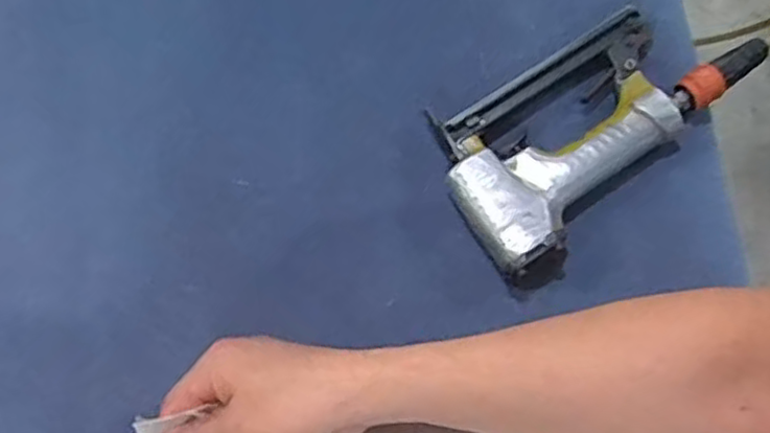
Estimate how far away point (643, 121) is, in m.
0.509
